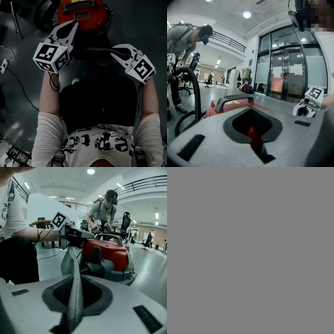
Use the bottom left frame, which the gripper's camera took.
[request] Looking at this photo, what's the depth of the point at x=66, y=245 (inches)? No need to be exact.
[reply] approx. 9 in
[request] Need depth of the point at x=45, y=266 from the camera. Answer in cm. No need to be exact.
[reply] approx. 67 cm
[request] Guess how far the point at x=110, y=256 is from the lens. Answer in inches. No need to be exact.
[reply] approx. 7 in
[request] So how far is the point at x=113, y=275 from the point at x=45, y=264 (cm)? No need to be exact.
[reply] approx. 88 cm
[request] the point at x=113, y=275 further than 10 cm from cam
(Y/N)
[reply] Y
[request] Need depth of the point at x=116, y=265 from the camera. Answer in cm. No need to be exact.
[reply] approx. 17 cm
